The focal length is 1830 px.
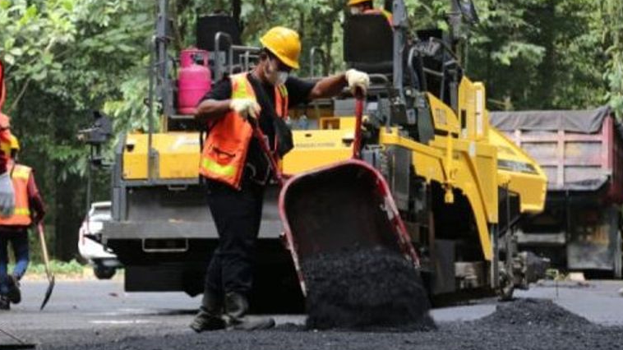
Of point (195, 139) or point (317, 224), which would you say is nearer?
point (317, 224)

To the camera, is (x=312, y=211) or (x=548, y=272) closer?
(x=312, y=211)

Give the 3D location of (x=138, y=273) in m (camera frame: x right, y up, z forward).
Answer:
(-1.41, -0.80, 14.97)

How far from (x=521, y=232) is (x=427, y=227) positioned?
490 inches

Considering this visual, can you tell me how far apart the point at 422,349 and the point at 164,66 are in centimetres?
558

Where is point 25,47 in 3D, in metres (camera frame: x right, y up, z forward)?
(-4.43, 1.98, 28.34)

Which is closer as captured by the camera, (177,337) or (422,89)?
(177,337)

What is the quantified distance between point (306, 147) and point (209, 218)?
3.36 ft

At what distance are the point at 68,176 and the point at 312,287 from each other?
25540mm

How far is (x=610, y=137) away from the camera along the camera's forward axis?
26748 millimetres

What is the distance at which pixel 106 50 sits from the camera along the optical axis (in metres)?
28.5

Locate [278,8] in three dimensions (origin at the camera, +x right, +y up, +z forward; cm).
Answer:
(-44, 222, 2443)

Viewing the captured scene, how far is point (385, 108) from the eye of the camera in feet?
45.0

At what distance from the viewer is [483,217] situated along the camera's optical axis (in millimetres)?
15841

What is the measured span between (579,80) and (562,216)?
9556 millimetres

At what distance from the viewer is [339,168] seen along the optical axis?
11822 millimetres

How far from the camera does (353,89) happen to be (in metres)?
11.5

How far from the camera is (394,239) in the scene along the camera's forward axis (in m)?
12.0

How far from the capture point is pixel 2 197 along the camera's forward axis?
361 inches

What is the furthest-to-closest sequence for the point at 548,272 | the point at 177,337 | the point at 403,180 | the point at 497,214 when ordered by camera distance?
1. the point at 548,272
2. the point at 497,214
3. the point at 403,180
4. the point at 177,337

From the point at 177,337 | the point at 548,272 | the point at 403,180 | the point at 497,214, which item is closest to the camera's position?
the point at 177,337

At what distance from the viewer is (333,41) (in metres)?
28.4

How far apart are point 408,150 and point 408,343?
3902 mm
